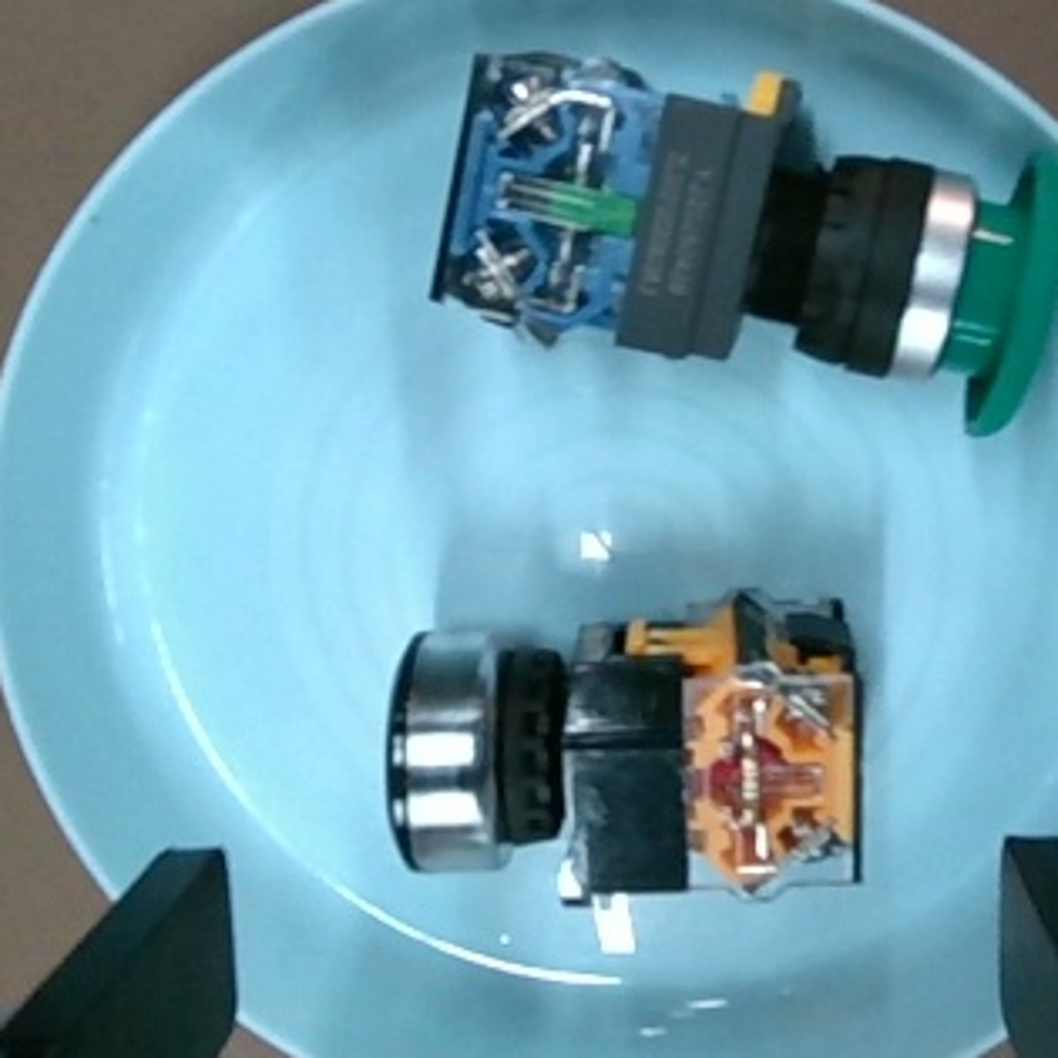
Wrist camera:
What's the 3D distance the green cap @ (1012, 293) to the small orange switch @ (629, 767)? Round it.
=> 8 centimeters
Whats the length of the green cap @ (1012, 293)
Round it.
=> 4 centimeters
